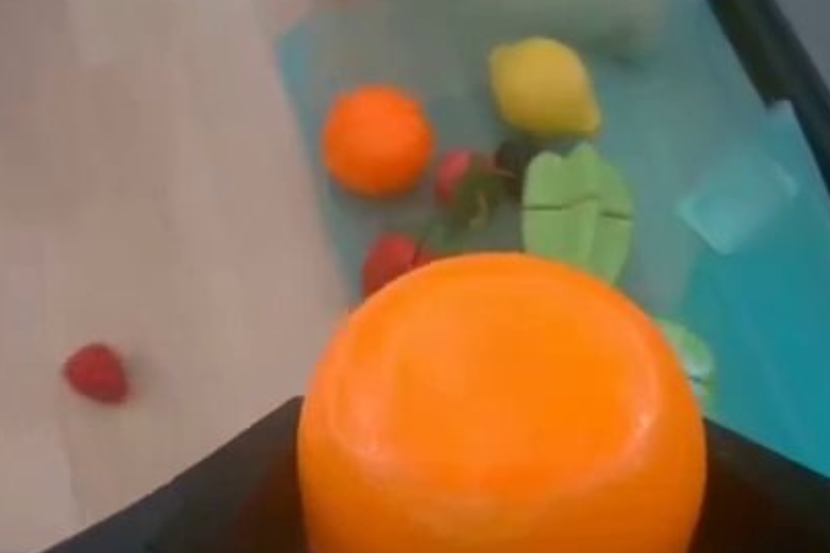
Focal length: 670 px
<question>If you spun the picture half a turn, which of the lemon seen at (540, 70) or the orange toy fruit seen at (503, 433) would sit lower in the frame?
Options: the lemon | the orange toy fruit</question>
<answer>the lemon</answer>
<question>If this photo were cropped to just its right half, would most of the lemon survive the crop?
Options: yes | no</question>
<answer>yes</answer>
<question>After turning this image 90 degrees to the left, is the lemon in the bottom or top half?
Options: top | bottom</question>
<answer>top</answer>
